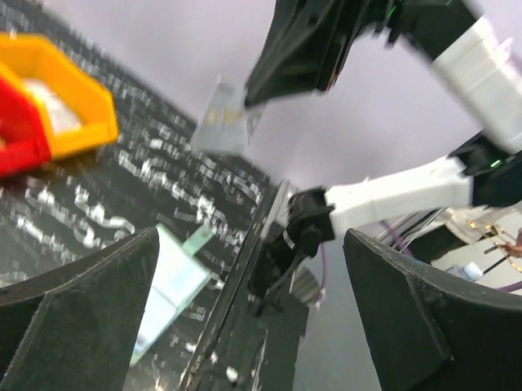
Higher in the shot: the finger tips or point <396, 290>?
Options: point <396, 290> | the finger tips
the finger tips
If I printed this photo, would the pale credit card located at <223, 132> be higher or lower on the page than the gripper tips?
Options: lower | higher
higher
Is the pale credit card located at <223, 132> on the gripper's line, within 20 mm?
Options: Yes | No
No
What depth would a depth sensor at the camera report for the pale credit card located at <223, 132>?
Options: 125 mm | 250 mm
250 mm
